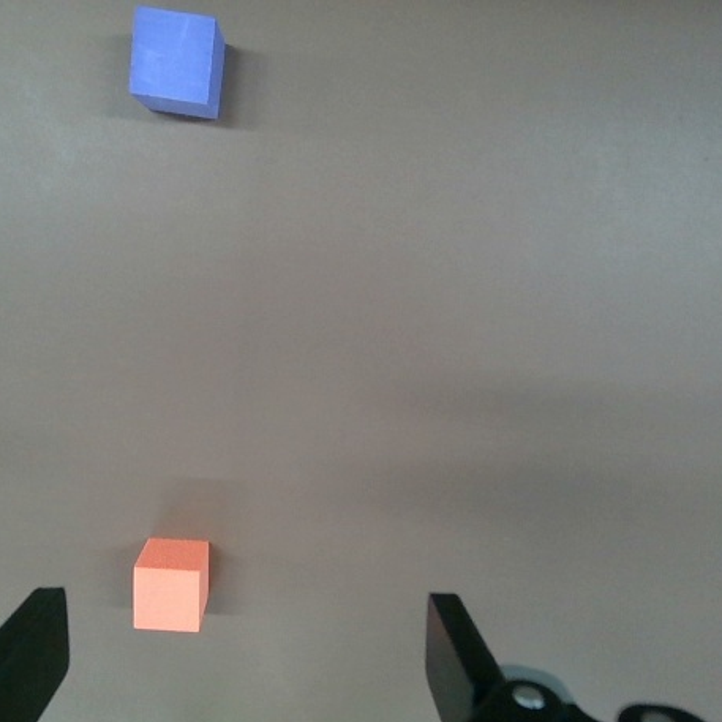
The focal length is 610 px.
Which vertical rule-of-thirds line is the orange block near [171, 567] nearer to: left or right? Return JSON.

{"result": "left"}

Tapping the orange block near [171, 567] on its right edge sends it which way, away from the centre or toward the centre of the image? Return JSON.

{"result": "away from the centre"}

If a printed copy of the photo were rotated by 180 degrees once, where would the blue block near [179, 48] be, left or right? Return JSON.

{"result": "right"}

